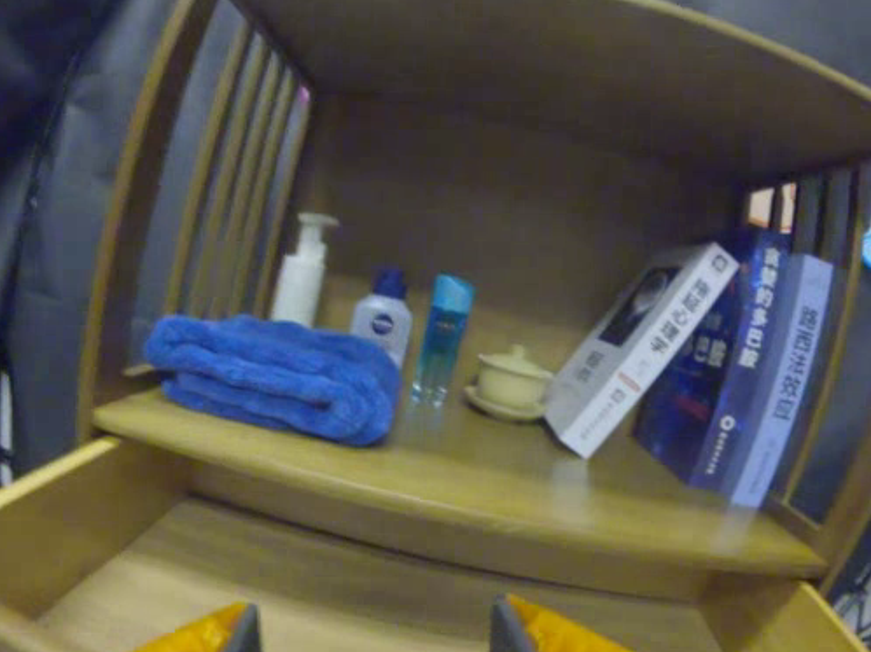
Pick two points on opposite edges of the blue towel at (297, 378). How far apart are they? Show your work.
Real span ≈ 17.6 cm
Edges: (148, 346), (394, 399)
Span in the image = √((394 − 148)² + (399 − 346)²) = 252 px
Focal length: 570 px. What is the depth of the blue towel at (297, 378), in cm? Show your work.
Depth = focal length × real span ÷ span in the image = 570 × 17.6 ÷ 252 = 39.8 cm
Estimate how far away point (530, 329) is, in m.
0.645
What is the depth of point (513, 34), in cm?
35.6
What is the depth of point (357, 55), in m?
0.458
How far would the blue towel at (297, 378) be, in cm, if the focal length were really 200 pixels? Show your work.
Depth = focal length × real span ÷ span in the image = 200 × 17.6 ÷ 252 = 14.0 cm
